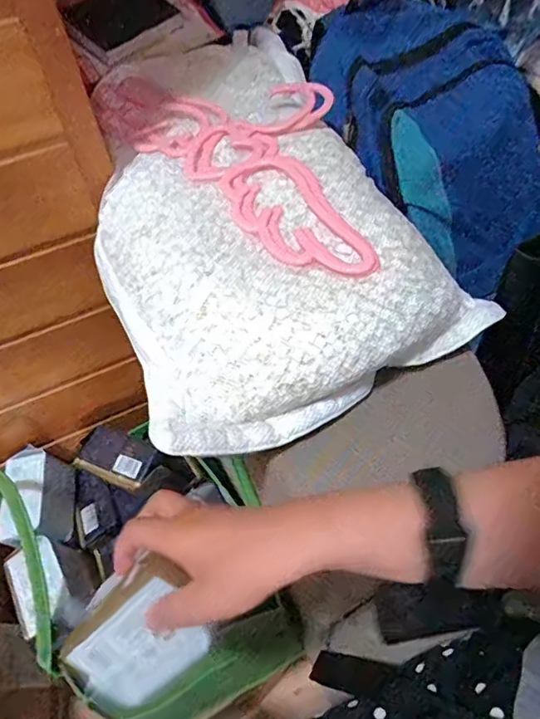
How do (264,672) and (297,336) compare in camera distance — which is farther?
(264,672)

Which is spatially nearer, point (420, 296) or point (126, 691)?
point (126, 691)

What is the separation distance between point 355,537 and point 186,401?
0.516 feet

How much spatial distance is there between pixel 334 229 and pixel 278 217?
52mm

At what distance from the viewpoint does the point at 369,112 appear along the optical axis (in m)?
0.567

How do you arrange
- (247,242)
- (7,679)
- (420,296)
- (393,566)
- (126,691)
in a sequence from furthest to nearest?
(7,679)
(247,242)
(420,296)
(126,691)
(393,566)

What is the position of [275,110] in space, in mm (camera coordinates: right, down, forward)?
(6, -260, 552)

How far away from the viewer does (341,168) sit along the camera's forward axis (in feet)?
1.631

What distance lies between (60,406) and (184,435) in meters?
0.433

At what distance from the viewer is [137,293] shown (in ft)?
1.427

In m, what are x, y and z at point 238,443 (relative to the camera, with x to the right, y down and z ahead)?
(-0.022, 0.061, 0.380)

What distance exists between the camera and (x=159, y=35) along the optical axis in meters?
0.683

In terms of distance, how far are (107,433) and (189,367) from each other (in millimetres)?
336

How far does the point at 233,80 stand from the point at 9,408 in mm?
509

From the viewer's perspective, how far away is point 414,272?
41.7 cm

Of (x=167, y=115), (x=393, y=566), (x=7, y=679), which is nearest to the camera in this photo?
(x=393, y=566)

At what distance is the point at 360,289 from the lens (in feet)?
1.309

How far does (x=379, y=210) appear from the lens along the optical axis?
460 mm

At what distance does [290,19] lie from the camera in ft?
2.246

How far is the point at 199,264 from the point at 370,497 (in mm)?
223

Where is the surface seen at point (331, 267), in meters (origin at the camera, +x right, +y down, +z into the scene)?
(0.048, -0.072, 0.415)

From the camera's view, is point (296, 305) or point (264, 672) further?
point (264, 672)

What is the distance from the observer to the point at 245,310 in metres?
0.387
